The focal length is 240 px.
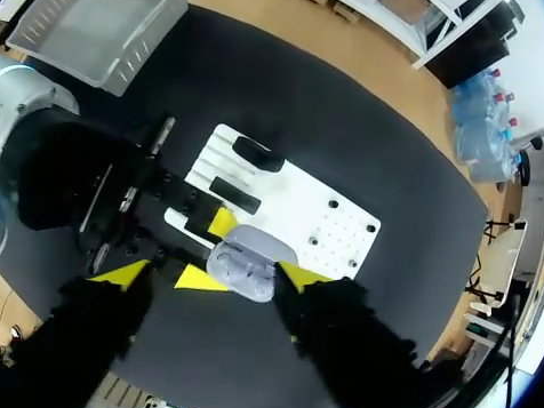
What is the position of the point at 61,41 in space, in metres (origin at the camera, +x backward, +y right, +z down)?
(-0.255, -0.403, -0.322)

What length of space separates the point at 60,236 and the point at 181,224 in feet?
0.711

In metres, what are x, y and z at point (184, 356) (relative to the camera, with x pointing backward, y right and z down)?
(-0.321, -0.126, 0.255)

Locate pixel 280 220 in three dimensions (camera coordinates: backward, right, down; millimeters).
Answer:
(-336, 12, 22)

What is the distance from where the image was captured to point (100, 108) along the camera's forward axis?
0.286m

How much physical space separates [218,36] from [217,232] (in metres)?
0.343

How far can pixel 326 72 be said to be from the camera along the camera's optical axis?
0.357m

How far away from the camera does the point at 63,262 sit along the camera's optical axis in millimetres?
278

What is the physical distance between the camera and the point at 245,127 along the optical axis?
1.090 ft

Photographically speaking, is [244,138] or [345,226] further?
[345,226]

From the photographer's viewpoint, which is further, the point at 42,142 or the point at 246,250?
the point at 246,250

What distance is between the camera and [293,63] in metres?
0.346

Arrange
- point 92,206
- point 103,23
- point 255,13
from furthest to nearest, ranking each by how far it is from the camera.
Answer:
1. point 255,13
2. point 103,23
3. point 92,206

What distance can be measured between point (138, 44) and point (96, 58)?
0.405ft

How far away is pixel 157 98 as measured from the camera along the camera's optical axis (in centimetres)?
30.5

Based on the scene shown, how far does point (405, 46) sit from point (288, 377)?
1.930 meters

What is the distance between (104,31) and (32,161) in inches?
16.18

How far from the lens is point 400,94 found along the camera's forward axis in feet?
4.088

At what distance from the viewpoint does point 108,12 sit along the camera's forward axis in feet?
0.903

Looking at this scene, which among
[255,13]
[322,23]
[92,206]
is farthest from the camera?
[322,23]

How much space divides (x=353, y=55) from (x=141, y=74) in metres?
1.324

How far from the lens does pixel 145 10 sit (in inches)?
11.49

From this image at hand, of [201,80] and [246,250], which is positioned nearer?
[246,250]
